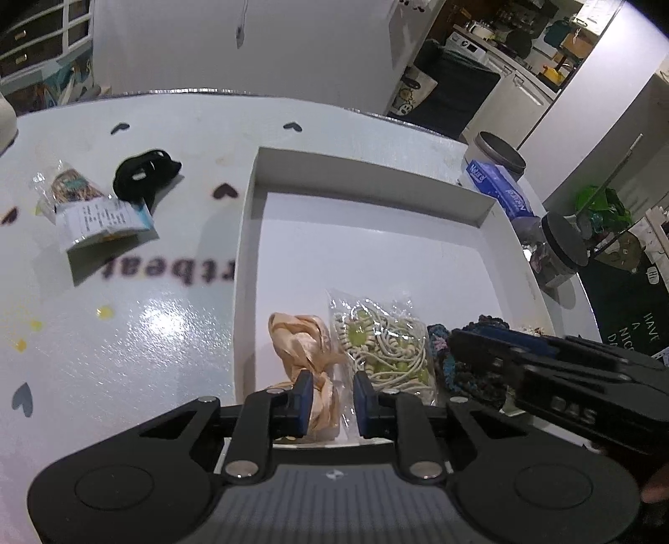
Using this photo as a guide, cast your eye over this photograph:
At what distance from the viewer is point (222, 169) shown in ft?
1.059

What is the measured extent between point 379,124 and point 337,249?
1.026 ft

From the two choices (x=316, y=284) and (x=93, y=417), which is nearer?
(x=93, y=417)

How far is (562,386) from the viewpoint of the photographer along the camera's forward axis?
0.315 ft

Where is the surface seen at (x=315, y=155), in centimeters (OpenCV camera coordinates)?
(-1.9, -15.8, 30.0)

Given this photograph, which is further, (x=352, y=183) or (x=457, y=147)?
(x=457, y=147)

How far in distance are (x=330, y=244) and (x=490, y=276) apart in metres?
0.211

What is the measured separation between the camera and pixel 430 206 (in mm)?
376

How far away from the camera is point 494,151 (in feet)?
1.439

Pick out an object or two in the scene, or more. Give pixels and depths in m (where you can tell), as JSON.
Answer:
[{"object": "black scrunchie", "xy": [142, 172], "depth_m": 0.252}, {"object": "black-lidded jar", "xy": [560, 251], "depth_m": 0.337}, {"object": "carded packet", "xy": [90, 205], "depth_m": 0.225}, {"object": "peach satin scrunchie", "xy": [299, 341], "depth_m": 0.220}, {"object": "white open box", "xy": [247, 260]}, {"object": "grey tin", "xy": [500, 155], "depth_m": 0.437}]

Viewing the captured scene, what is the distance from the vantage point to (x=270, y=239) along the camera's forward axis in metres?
0.292

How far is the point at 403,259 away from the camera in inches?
12.99

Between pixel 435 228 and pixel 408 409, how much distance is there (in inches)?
12.82

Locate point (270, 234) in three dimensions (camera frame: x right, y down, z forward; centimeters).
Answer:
(-6.1, -7.0, 29.5)

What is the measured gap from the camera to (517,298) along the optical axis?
338 mm

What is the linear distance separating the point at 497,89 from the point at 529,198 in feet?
6.294

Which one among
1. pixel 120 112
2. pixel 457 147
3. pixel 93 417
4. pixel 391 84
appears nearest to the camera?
pixel 93 417

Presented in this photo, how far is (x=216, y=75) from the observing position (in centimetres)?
81.3
